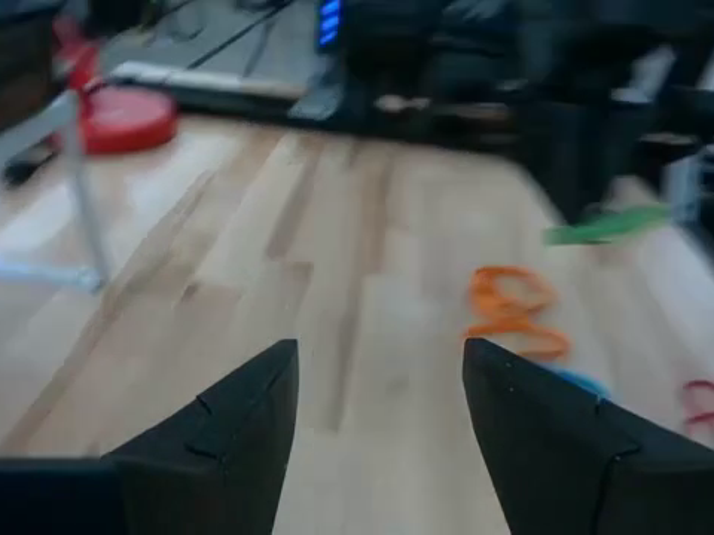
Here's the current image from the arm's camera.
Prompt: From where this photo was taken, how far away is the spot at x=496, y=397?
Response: 9.1 cm.

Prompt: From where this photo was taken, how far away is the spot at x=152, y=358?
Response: 30.2 cm.

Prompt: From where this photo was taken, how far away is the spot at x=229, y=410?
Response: 6.9 cm.

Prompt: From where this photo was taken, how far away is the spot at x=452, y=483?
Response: 25.7 cm.

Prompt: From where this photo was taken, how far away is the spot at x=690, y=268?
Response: 45.7 cm.

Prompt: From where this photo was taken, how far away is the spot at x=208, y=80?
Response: 70.9 cm.

